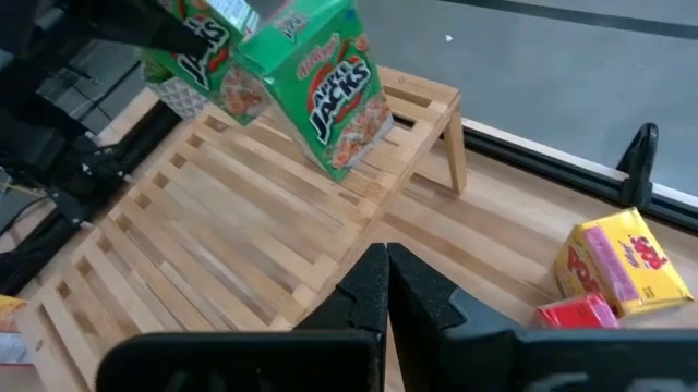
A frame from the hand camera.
Relative to the yellow box near (612, 261), where is the red box near (582, 311) along the camera's left/right, up/down and forward/back axes?
A) left 2.6 cm / down 3.3 cm / back 0.8 cm
B) left 2.6 cm / up 3.3 cm / back 0.8 cm
C) right 2.6 cm / down 3.3 cm / back 0.8 cm
D) right 2.6 cm / up 3.3 cm / back 0.8 cm
A
Is the yellow box near (612, 261) narrow enough to fit between the fingers when they open to 3.5 cm?
A) No
B) Yes
A
